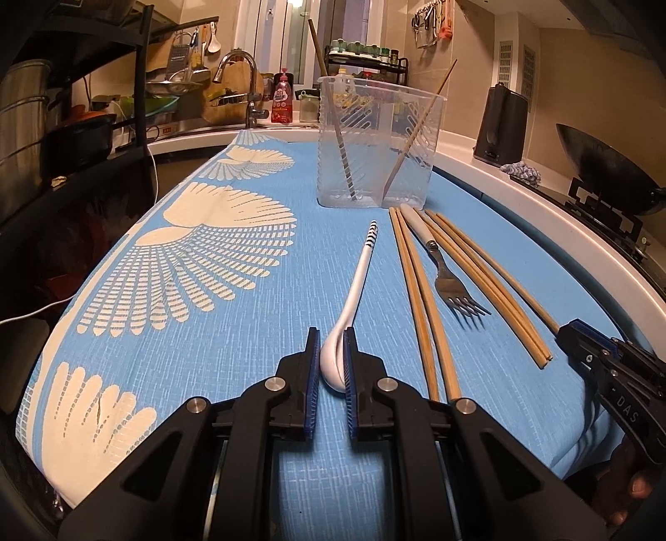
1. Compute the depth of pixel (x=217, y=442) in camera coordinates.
about 2.4 inches
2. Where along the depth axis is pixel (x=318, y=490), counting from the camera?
about 2.7 inches
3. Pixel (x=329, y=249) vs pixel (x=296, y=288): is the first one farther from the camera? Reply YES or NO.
YES
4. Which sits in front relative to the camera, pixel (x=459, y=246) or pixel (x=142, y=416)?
pixel (x=142, y=416)
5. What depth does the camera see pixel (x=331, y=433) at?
about 3.6 inches
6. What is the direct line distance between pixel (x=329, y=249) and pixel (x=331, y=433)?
about 5.8 inches
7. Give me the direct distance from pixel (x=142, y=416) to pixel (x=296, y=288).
about 4.8 inches
